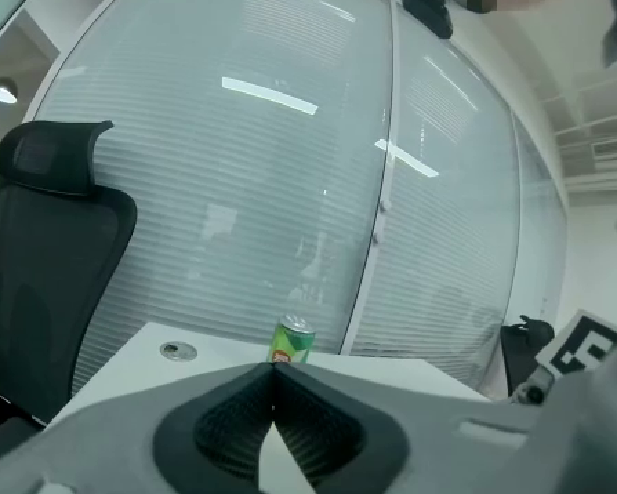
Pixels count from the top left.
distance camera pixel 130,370 0.193 meters
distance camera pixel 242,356 0.354 meters
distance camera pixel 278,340 0.302 meters
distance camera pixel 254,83 0.483 meters
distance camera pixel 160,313 0.410 meters
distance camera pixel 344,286 0.575 meters
